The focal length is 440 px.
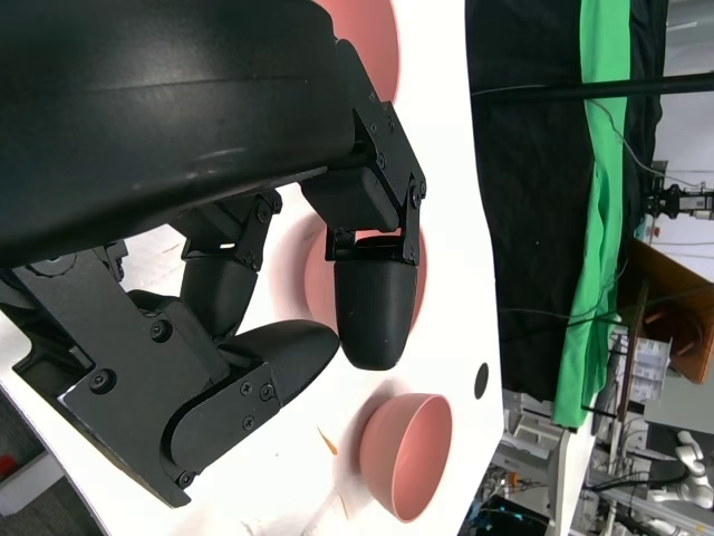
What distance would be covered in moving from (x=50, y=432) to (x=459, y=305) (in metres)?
0.470

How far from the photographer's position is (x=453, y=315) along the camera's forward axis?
576 mm

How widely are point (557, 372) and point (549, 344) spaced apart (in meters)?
0.083

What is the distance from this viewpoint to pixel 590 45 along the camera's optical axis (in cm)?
68.2

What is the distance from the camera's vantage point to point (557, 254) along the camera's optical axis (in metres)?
0.877

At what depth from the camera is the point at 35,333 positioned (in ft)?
0.237

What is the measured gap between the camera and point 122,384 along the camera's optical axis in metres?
0.075

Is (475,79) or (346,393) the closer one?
(346,393)

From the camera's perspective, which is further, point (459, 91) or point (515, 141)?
point (515, 141)

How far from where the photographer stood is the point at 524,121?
790mm

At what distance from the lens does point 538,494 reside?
161.8 cm

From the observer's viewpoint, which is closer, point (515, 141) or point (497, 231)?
point (515, 141)

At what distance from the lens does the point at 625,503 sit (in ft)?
4.868

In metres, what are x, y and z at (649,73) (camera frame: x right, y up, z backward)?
(0.618, 0.420, -0.942)

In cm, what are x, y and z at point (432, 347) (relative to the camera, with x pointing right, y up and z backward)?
(8.4, -9.7, -53.7)

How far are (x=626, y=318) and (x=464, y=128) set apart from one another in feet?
2.558

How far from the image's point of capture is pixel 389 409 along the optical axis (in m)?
0.426

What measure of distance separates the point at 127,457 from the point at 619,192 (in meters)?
0.987

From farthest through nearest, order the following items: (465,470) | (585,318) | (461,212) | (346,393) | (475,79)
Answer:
(585,318), (475,79), (465,470), (461,212), (346,393)

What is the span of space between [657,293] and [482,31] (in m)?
0.743

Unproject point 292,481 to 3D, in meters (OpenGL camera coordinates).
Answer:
(-0.057, -0.174, -0.358)

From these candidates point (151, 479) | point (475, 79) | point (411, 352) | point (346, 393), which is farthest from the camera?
point (475, 79)

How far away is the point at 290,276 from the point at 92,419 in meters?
0.251
